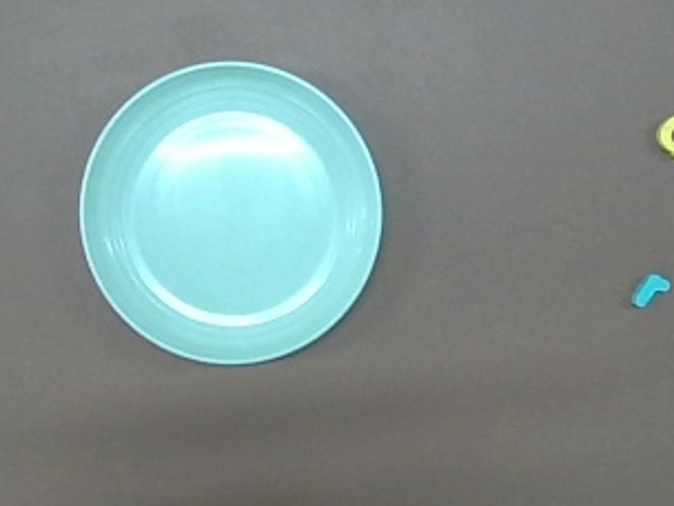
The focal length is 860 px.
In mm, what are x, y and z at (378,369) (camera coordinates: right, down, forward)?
(28, 81, 596)

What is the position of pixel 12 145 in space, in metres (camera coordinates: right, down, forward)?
(-0.220, -0.073, 0.573)

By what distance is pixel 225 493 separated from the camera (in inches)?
23.43

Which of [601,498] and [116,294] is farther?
[601,498]

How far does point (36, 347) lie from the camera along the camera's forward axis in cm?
58.2

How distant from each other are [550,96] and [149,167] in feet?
0.900

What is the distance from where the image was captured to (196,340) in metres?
0.573

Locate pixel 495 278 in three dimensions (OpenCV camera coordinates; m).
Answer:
(0.108, 0.018, 0.597)

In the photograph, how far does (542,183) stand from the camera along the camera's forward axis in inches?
23.42

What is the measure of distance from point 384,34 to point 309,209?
127 mm

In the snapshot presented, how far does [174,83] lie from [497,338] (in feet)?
0.913

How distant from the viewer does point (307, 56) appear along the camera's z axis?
1.906 feet

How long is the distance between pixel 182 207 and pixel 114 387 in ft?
0.440

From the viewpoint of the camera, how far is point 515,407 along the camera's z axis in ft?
1.978

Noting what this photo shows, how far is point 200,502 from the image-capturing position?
59.4 centimetres

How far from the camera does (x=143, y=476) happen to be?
0.591m

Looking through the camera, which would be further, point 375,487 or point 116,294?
point 375,487

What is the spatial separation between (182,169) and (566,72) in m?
0.266

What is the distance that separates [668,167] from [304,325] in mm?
270

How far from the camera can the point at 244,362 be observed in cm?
57.0
